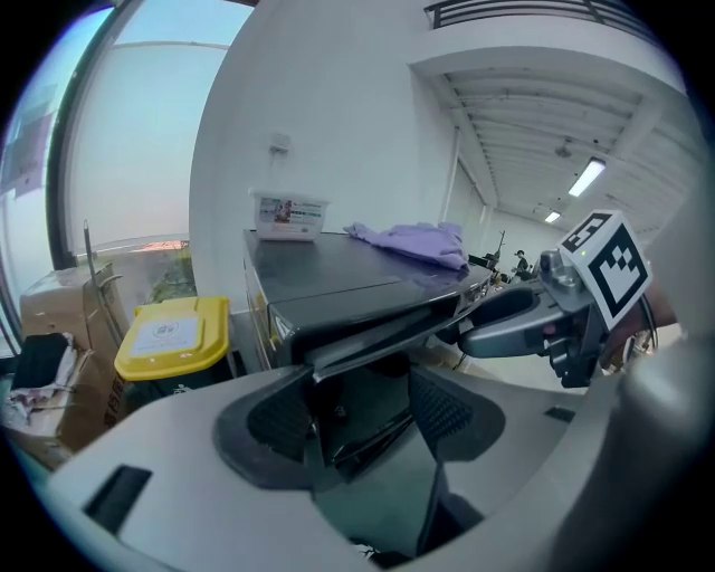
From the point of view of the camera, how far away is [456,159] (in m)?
1.646

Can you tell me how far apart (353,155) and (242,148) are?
0.610 metres

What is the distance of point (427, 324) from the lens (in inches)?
4.83

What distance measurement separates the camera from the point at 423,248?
319 millimetres

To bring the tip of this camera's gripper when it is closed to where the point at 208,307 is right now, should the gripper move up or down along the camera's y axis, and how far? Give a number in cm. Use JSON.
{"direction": "down", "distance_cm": 3.5}

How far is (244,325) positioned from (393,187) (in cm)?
131.4

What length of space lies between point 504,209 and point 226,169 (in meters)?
5.937

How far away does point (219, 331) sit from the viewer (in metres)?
0.418

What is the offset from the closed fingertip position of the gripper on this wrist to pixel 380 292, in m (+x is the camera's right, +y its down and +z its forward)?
(0.008, -0.047, 0.021)

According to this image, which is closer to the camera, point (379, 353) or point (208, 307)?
point (379, 353)

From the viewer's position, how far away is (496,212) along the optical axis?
3.906 m

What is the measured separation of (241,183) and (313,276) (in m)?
0.763

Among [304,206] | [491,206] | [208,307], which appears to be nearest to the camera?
[304,206]

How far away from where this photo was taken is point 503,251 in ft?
12.454

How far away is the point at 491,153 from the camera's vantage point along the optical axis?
1.969 m

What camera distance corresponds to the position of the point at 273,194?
260mm

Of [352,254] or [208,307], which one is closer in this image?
[352,254]

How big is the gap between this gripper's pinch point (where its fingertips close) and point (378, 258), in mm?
145

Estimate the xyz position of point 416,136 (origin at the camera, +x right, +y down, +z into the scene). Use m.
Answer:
(0.478, -1.255, 1.121)

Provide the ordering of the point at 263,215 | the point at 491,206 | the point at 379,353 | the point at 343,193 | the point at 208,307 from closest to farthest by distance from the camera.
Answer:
the point at 379,353 → the point at 263,215 → the point at 208,307 → the point at 343,193 → the point at 491,206

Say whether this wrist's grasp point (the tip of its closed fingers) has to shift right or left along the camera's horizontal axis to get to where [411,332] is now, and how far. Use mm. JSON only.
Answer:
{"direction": "right", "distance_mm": 28}

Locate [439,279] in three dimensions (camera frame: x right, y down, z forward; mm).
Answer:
(88, -4, 175)

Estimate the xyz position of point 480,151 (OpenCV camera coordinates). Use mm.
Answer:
(1996, -2192, 1977)

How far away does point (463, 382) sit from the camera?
60 mm

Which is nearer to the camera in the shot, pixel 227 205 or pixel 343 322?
pixel 343 322

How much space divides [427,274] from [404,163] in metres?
1.393

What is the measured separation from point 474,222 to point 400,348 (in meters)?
4.632
